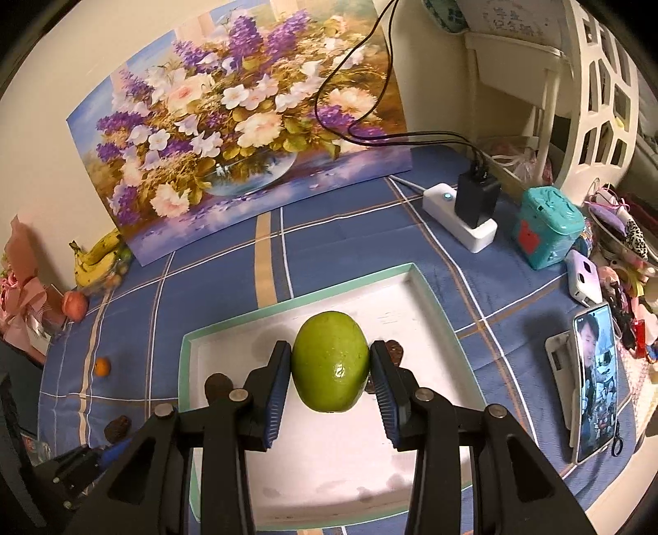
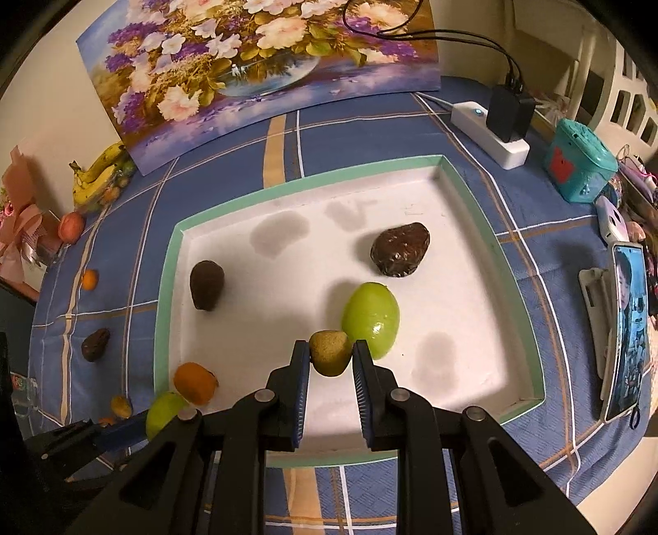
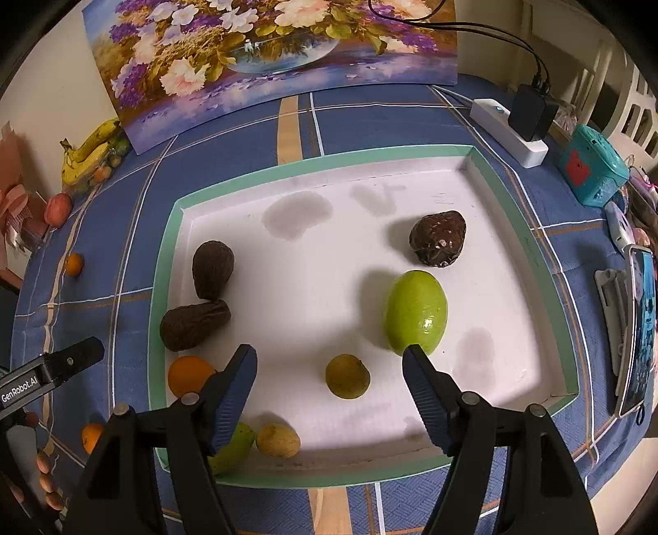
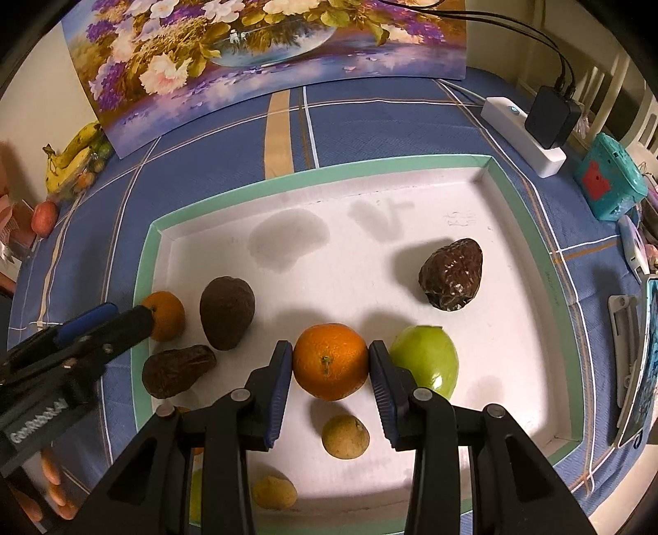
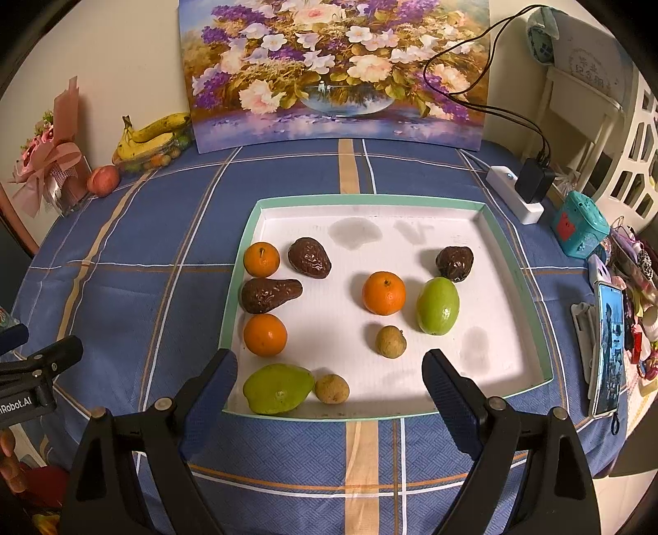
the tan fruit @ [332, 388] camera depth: 17 centimeters
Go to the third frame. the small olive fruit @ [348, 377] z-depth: 13 centimeters
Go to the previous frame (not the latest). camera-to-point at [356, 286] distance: 16 centimeters
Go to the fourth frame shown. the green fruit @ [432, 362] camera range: 10 centimeters
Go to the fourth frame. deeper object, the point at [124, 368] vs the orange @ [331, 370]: The point at [124, 368]
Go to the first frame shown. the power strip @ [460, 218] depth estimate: 29 centimeters
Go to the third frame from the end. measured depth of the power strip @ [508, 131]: 20 centimeters
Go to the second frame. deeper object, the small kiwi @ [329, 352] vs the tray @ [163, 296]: The tray
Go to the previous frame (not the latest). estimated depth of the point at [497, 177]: 16 centimeters
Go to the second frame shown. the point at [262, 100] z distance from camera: 32 centimeters
